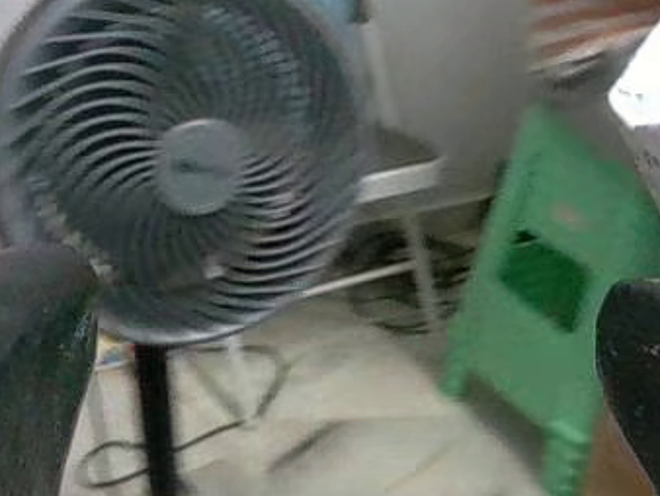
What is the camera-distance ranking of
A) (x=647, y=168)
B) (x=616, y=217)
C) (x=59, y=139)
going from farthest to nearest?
(x=616, y=217) > (x=59, y=139) > (x=647, y=168)

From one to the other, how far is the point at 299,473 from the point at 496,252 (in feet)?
1.48

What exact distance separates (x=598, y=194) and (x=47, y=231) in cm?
80.2

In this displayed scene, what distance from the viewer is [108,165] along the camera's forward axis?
0.50 meters

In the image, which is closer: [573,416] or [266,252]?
[266,252]

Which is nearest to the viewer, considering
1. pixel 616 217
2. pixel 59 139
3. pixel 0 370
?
pixel 0 370

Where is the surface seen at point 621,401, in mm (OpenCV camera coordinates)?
(36, 19, 99)

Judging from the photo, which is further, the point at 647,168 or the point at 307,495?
the point at 307,495

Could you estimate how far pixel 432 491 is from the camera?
1177 millimetres

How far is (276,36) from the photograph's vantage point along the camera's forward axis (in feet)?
1.75

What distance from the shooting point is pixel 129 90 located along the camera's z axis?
0.49 meters

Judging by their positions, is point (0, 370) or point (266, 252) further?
point (266, 252)

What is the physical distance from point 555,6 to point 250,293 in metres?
0.66

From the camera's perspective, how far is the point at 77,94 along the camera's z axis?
47.7 cm

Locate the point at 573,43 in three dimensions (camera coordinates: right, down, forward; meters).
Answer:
(0.300, -0.252, 0.992)

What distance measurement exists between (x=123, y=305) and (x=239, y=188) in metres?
0.11

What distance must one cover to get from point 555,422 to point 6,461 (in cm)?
118.0

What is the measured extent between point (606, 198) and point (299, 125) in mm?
648

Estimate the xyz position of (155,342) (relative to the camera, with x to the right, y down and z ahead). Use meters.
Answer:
(-0.122, 0.066, 0.549)

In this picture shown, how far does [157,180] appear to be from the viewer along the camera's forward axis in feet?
1.67

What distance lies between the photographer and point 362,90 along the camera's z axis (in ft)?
1.87

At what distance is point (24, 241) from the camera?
0.49m

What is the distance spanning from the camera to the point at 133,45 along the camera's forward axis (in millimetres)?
486
